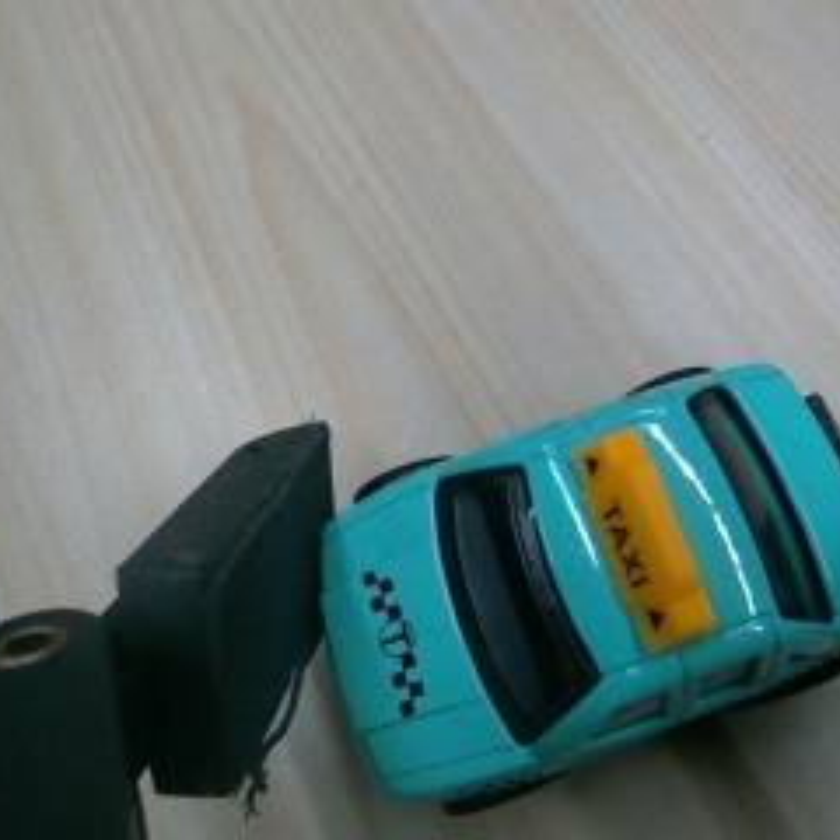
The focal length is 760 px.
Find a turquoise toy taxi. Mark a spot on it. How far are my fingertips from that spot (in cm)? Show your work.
Where the fingertips would meet: at (587, 463), depth ≈ 11.2 cm
Turquoise toy taxi: at (596, 579), depth ≈ 6.7 cm
Ahead = object depth - fingertip depth = 6.7 - 11.2 = -4.5 cm
Right of the fingertips ≈ -0.3 cm
Down from the fingertips ≈ 0.7 cm
Straight-line distance = sqrt(ahead^2 + right^2 + down^2) = sqrt((-4.5)^2 + (-0.3)^2 + 0.7^2) = 4.6 cm
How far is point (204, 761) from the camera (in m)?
0.06
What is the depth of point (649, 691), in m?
0.07
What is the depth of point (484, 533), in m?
0.07
